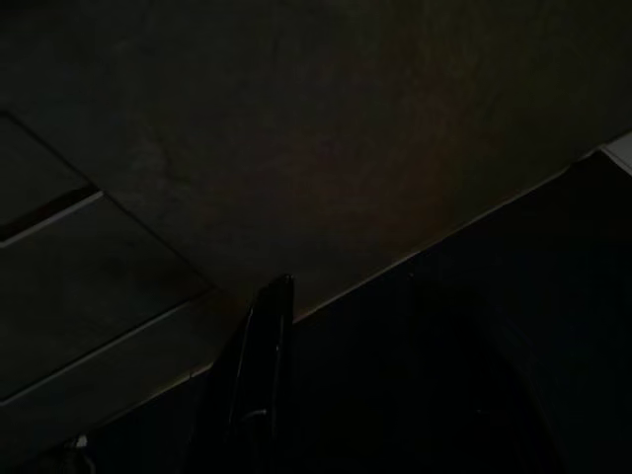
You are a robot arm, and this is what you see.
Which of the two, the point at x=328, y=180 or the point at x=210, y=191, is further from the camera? The point at x=328, y=180 is more distant.
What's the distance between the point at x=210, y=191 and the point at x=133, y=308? That's roughly 21.4 centimetres.
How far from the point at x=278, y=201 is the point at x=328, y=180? I'd say 6.6 centimetres.
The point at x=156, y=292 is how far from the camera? Roughly 51.1 centimetres from the viewpoint.
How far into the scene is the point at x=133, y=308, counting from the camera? Somewhere near 51.6 centimetres.
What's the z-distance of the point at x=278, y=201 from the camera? About 48.0 centimetres from the camera.
